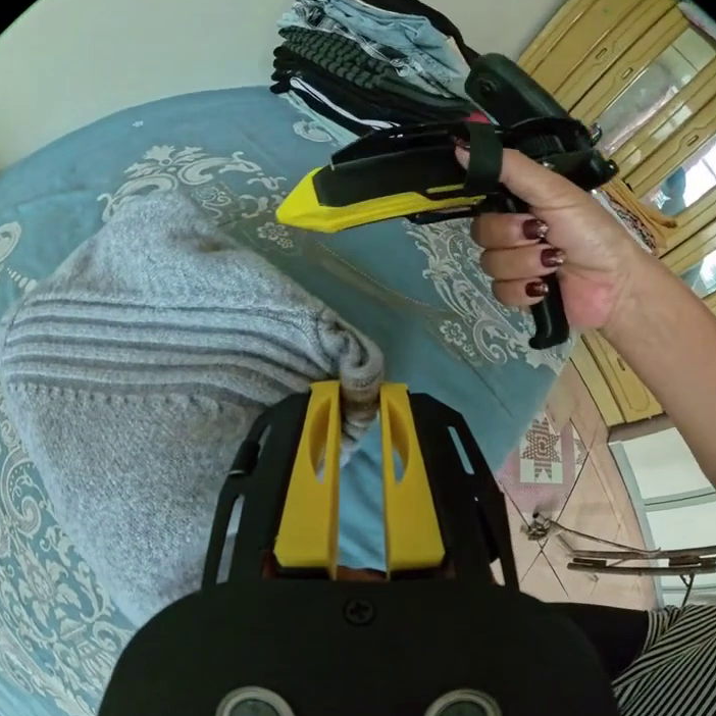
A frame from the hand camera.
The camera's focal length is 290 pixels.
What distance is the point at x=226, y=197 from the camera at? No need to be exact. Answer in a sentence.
The range from the camera to the point at x=226, y=197 is 41cm.

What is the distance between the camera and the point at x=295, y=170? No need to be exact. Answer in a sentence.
Along the camera's viewing axis, the point at x=295, y=170 is 50cm out.

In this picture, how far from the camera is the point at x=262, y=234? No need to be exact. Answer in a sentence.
Seen from the camera, the point at x=262, y=234 lies at a depth of 40cm.

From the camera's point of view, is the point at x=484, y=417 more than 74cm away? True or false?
false

